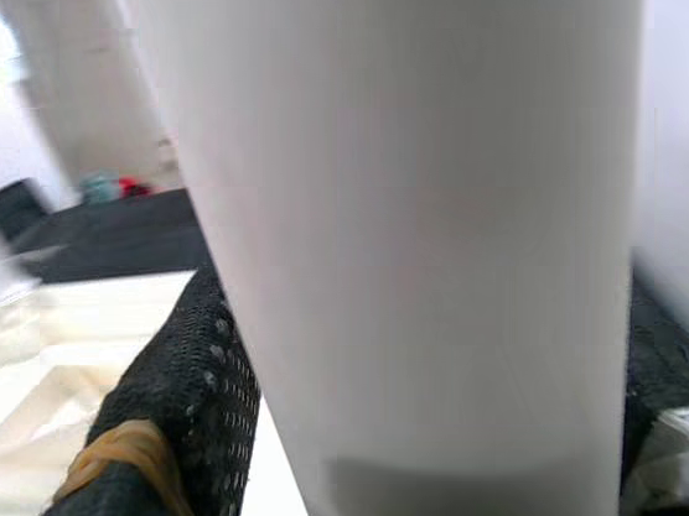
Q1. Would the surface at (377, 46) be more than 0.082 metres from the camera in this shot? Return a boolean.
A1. False

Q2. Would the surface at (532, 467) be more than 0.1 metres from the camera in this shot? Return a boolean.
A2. False

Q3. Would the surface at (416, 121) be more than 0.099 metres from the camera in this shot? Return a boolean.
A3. False

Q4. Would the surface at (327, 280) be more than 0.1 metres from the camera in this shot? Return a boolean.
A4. False

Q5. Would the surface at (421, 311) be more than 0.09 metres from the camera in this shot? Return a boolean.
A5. False

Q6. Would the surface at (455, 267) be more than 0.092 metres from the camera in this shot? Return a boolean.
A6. False

